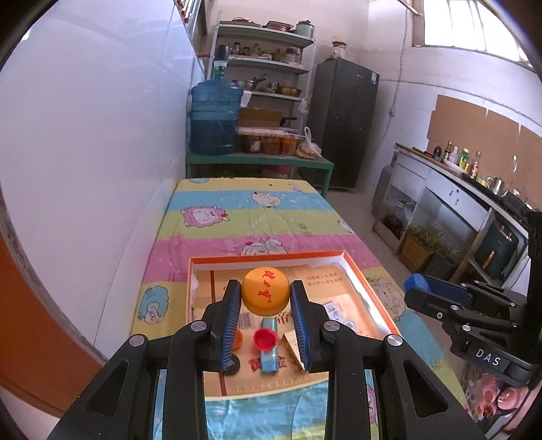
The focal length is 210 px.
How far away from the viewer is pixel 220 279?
13.61 inches

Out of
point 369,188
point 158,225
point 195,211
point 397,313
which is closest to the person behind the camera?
point 397,313

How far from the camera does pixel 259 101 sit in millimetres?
1973

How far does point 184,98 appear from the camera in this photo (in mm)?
692

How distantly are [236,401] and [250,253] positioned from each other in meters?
0.279

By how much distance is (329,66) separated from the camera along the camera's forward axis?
1.551 metres

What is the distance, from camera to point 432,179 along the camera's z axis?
3.242ft

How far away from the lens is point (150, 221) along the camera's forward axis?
1.302 feet

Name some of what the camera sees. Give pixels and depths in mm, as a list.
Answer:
- blue carton (271, 355): 232 mm
- yellow cap (266, 291): 116 mm

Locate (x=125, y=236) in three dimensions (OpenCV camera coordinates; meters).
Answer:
(-0.217, 0.006, 0.269)

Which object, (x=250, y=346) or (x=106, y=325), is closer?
(x=106, y=325)

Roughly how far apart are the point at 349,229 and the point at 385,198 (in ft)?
3.956

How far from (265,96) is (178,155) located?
161.4cm

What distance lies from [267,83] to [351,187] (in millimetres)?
1560

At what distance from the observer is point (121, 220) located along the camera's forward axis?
25.1cm

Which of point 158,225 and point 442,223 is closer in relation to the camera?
point 158,225

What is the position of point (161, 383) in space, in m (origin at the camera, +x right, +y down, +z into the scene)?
(-0.130, 0.187, 0.182)

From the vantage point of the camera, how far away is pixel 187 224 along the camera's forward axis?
1.560 ft
